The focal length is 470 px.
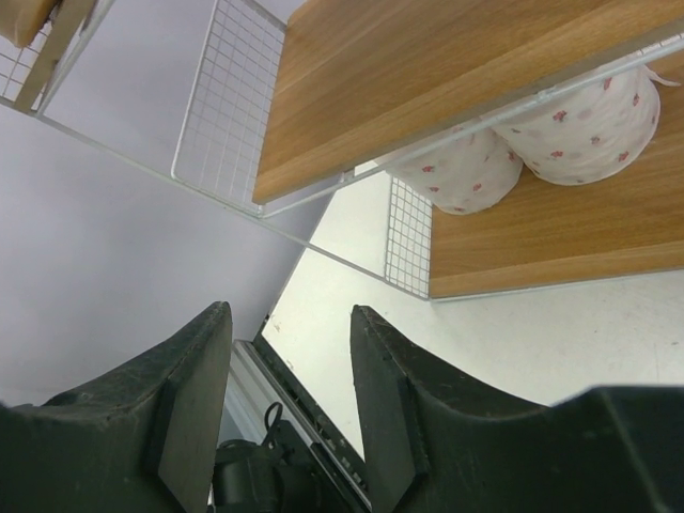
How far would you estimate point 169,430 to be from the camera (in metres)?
0.07

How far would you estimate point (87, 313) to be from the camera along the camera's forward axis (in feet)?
1.94

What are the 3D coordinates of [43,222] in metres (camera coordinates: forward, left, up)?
(0.523, 0.358, 0.040)

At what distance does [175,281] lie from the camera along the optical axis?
64.9 cm

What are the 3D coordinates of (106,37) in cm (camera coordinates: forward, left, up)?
(49.3, 26.4, 24.5)

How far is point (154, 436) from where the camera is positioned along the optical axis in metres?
0.06

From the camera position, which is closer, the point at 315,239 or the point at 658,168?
the point at 658,168

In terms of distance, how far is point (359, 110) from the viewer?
29.3 cm

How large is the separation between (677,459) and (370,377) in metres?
0.08

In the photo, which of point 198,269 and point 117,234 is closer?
point 117,234

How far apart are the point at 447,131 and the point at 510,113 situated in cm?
4.7

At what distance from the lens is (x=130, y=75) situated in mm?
521

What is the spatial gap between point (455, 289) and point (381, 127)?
0.26 m

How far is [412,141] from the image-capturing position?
0.26 m

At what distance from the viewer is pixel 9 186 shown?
48.9cm

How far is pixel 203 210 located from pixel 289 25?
0.992 ft
